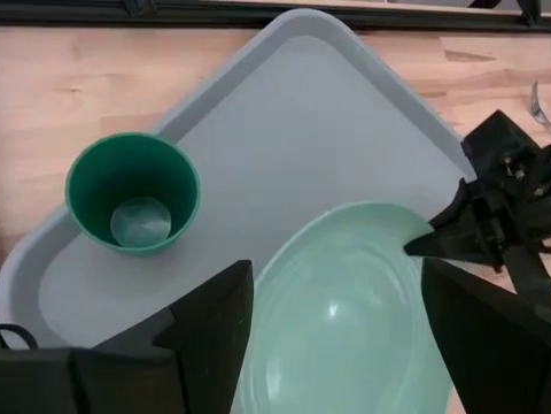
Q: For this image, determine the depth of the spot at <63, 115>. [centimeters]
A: Depth: 34.7 cm.
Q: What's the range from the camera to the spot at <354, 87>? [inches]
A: About 17.9 in.
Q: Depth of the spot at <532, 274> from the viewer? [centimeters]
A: I'd say 23.2 cm.
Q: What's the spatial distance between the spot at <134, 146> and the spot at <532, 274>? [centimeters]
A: Looks like 28.1 cm.
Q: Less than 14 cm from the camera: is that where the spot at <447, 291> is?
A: yes
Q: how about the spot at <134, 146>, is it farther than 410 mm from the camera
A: no
